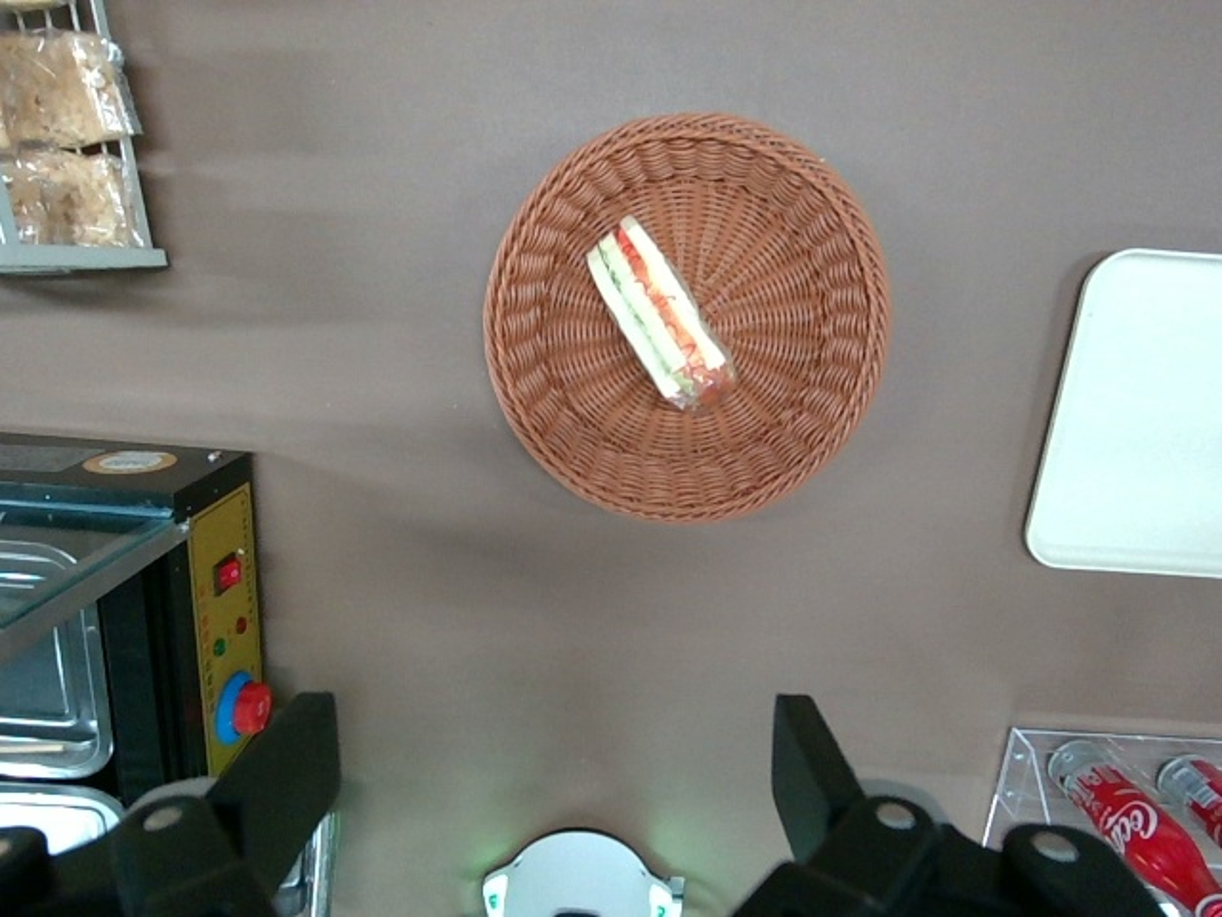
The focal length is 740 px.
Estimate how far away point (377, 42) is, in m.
0.536
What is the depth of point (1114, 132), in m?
0.549
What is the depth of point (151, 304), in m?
0.587
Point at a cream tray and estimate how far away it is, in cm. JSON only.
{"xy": [1146, 413], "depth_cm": 60.4}
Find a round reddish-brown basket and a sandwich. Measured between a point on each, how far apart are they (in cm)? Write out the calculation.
Round reddish-brown basket: pixel (800, 381), depth ≈ 58.4 cm
Sandwich: pixel (659, 312), depth ≈ 48.7 cm
Gap in the image plane ≈ 12.2 cm
Depth gap = 58.4 - 48.7 = 9.7 cm
Total distance = √(gap in the image plane² + depth gap²) = √(12.2² + 9.7²) = 15.6 cm
